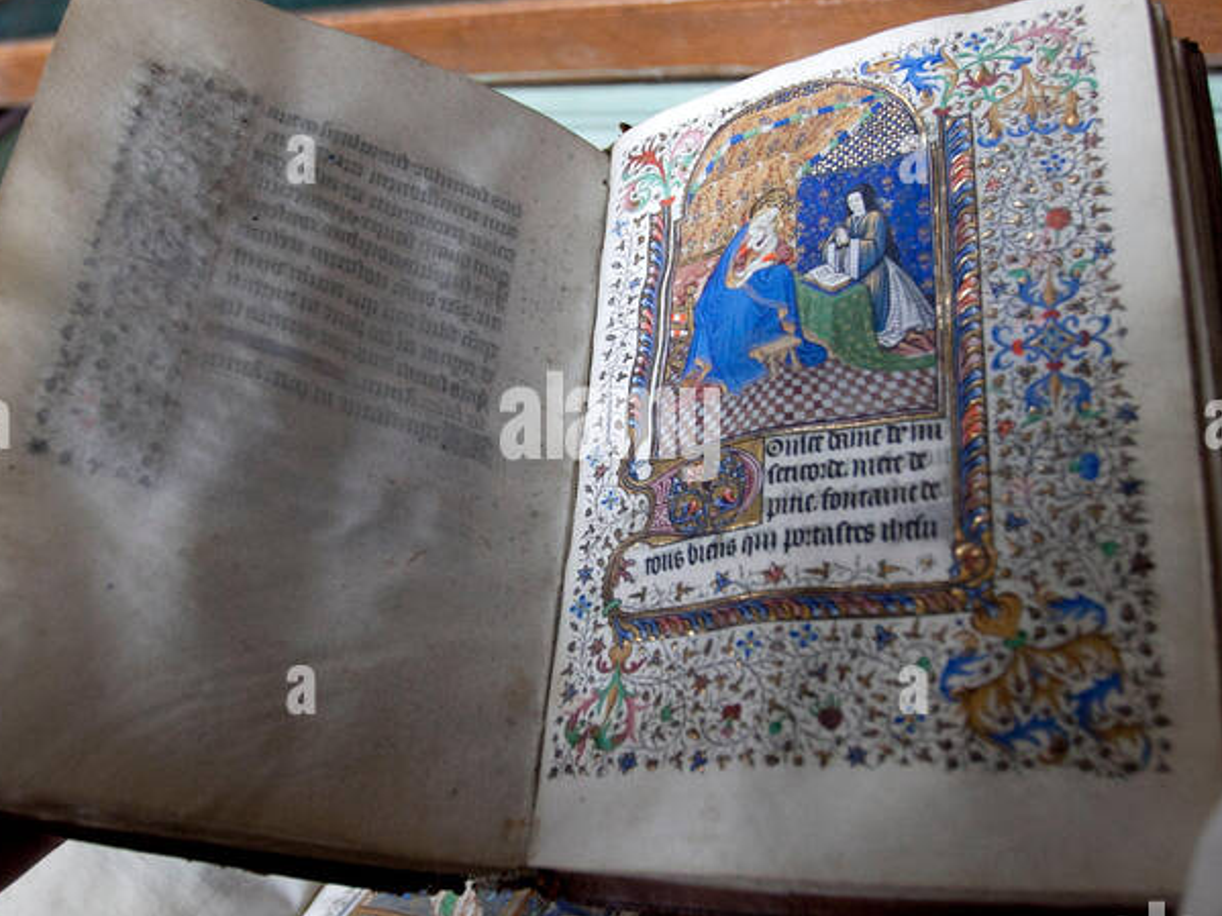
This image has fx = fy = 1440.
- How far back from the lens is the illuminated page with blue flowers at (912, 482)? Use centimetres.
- 36.4 cm
